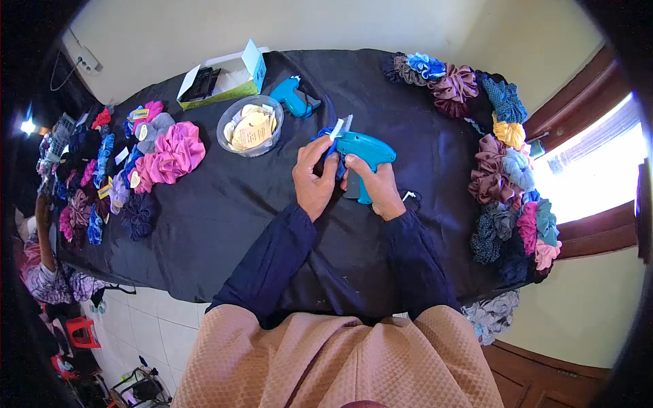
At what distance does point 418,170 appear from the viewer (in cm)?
42.3

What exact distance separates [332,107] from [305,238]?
309 millimetres

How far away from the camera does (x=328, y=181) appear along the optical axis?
335 mm

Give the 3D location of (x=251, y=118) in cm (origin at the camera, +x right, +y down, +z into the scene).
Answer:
(-18.4, -21.0, 41.7)

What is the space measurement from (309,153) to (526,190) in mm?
513

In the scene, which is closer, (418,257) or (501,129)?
(418,257)

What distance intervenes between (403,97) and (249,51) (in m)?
0.417

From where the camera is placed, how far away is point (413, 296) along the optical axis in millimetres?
347

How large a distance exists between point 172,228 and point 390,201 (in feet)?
1.557

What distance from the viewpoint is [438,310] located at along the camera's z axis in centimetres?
29.3

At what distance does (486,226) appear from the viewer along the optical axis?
37.0 centimetres

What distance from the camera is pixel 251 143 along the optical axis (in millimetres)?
402

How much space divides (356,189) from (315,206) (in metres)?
0.087

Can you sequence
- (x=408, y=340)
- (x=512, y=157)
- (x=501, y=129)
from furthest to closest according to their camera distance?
(x=501, y=129), (x=512, y=157), (x=408, y=340)

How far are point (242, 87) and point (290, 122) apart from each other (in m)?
0.162

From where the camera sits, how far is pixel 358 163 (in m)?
0.336

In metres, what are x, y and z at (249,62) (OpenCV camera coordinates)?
(-0.196, -0.350, 0.376)

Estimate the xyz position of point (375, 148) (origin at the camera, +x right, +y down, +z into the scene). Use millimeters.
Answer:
(72, -102, 330)

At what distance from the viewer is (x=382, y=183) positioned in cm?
33.2

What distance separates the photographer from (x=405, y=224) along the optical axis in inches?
13.41

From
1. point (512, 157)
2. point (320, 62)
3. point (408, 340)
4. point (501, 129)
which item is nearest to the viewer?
point (408, 340)

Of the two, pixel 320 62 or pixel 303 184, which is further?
pixel 320 62

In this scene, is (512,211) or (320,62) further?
(320,62)
